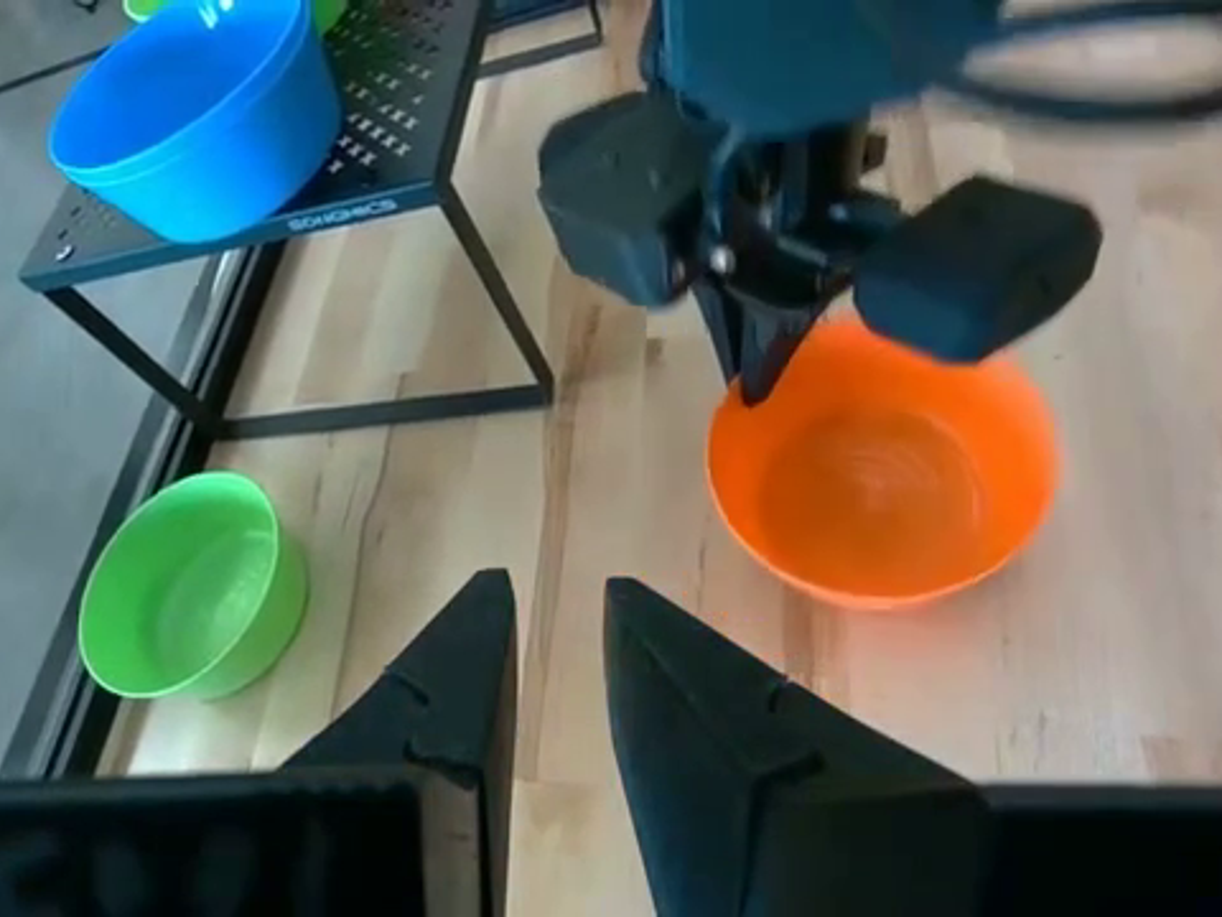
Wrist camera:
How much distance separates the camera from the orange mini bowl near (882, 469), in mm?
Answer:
339 millimeters
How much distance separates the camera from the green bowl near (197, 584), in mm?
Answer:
454 millimeters
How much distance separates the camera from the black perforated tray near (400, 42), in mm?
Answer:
371 millimeters
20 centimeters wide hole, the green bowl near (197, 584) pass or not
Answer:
yes
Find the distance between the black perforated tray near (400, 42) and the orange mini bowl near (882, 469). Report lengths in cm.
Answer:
28.1 centimeters
